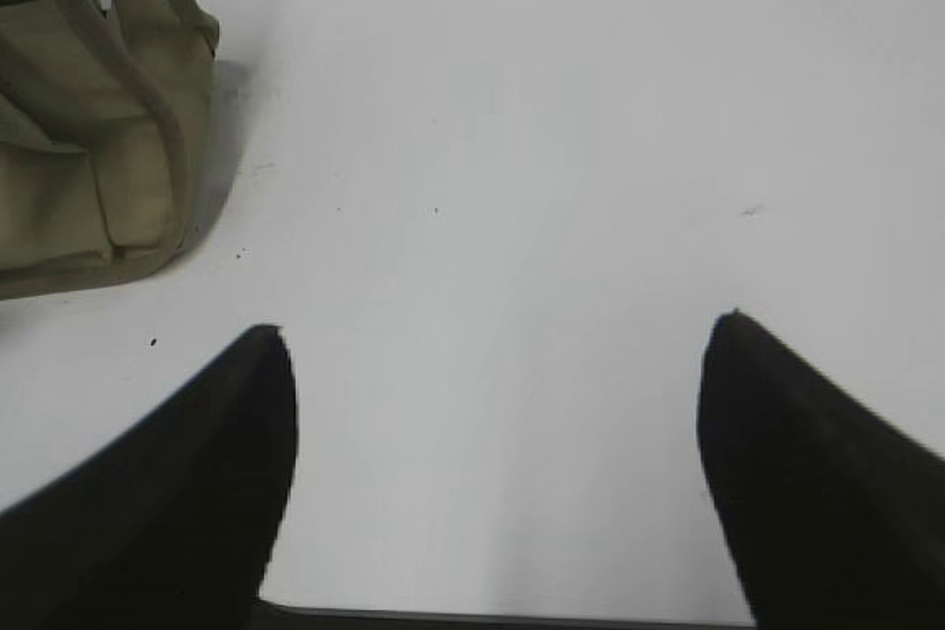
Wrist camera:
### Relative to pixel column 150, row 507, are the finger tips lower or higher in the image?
In the image, the finger tips appear higher than pixel column 150, row 507.

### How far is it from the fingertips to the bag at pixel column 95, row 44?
I'd put it at 275 mm.

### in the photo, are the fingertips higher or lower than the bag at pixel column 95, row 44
In the photo, the fingertips appear lower than the bag at pixel column 95, row 44.

